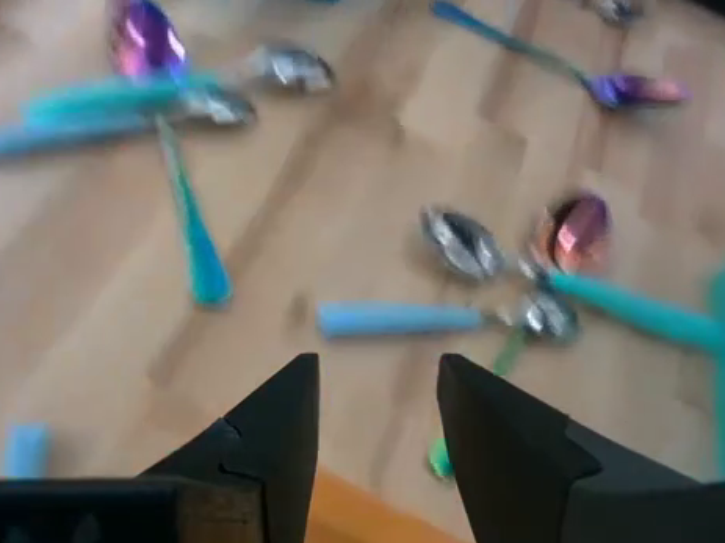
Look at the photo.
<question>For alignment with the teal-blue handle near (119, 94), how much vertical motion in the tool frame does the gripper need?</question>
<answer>up by 6.0 cm</answer>
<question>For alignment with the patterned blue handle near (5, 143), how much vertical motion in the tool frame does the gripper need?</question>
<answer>up by 3.5 cm</answer>
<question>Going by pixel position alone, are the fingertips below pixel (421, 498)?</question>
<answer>no</answer>
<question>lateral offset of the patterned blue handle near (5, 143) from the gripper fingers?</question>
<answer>left by 18.8 cm</answer>
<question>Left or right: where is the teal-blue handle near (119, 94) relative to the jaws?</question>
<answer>left</answer>
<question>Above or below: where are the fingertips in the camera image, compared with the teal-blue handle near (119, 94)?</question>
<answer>below</answer>
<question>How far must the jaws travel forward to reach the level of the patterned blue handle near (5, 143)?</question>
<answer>18.3 cm</answer>
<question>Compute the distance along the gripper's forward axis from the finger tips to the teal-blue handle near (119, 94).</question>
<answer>21.5 cm</answer>
